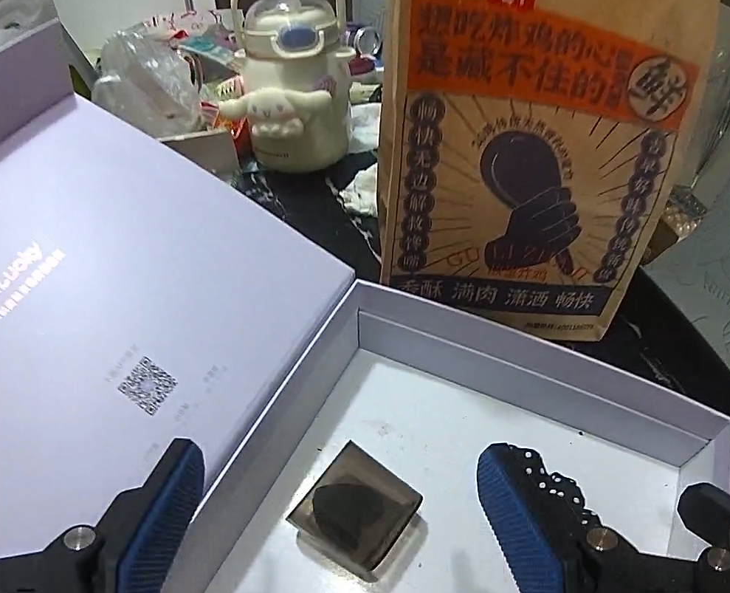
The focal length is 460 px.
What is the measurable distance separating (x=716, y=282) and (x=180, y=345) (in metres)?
0.785

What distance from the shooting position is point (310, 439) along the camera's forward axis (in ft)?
0.757

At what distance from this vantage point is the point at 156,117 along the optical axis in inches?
11.88

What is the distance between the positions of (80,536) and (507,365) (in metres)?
0.207

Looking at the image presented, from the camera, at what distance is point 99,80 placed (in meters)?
0.255

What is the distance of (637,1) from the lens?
130 mm

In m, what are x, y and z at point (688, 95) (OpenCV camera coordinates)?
(0.152, -0.096, 0.157)

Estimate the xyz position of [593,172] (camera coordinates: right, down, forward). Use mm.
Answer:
(111, -61, 195)

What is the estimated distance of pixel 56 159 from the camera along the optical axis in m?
0.199

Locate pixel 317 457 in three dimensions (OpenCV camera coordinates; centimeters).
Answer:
(-2.4, 8.4, 22.5)

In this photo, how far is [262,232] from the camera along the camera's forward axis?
0.225m

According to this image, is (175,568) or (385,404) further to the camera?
(385,404)

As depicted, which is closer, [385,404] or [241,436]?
[241,436]

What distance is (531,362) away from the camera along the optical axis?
218 millimetres

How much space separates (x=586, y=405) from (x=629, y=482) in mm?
55

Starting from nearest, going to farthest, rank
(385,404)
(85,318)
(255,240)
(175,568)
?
(175,568)
(85,318)
(255,240)
(385,404)

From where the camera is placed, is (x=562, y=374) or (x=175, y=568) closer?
(x=175, y=568)

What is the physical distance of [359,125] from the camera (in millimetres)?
453

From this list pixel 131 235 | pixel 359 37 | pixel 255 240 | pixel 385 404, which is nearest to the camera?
pixel 131 235

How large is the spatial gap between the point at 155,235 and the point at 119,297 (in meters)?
0.037

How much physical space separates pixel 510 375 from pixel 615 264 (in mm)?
89

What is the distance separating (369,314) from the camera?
0.248 m

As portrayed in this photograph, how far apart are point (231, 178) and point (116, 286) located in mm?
130
